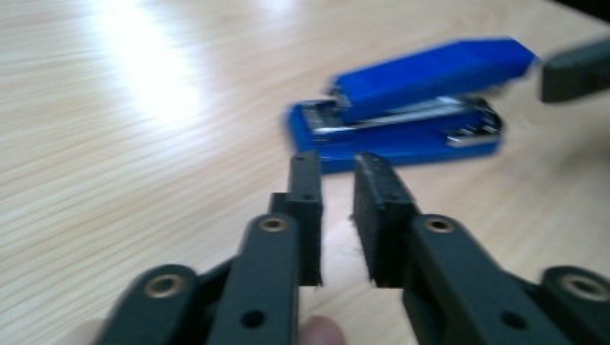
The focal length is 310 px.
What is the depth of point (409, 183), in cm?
16.9
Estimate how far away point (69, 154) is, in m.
0.151
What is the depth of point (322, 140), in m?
0.163
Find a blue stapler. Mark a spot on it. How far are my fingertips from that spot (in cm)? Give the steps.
Where the fingertips would meet: pixel (333, 190), depth: about 11.2 cm
Blue stapler: pixel (399, 112), depth: about 16.9 cm
Forward = object depth - fingertip depth = 16.9 - 11.2 = 5.7 cm
Right of the fingertips: about 4.1 cm
Down from the fingertips: about -3.9 cm
Straight-line distance = sqrt(forward^2 + right^2 + down^2) = sqrt(5.7^2 + 4.1^2 + (-3.9)^2) = 8.0 cm
